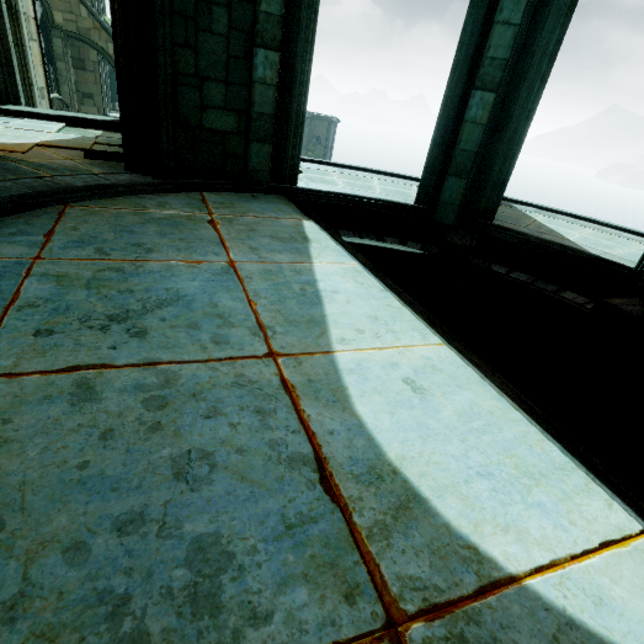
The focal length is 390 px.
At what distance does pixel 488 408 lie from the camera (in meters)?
2.47

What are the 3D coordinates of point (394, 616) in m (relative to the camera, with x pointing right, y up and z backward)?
(0.25, -1.02, -1.33)

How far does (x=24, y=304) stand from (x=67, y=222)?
1826mm

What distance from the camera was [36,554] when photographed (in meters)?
1.30

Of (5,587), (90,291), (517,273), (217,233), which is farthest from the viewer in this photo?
(517,273)

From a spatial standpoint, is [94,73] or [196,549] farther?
[94,73]

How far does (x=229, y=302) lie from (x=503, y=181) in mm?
5475

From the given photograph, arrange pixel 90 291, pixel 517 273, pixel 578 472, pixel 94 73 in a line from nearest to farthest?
1. pixel 578 472
2. pixel 90 291
3. pixel 517 273
4. pixel 94 73

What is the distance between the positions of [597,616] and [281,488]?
1290mm

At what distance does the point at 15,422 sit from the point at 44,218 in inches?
123

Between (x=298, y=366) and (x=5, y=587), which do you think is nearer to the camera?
(x=5, y=587)

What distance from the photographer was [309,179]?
816 cm

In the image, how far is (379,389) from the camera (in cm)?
245

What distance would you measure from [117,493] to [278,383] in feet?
3.36

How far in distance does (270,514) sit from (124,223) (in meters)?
3.84

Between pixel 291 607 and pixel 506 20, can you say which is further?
pixel 506 20

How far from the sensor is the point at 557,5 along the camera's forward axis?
5.53m

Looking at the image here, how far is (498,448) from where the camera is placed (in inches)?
85.0

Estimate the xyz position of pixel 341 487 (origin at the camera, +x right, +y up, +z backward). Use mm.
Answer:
(89, -754, -1764)

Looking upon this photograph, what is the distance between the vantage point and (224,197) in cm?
600

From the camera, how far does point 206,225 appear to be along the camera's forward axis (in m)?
4.70

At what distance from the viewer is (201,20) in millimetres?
5319

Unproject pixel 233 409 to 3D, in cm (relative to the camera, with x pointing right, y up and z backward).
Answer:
(-48, -47, -208)
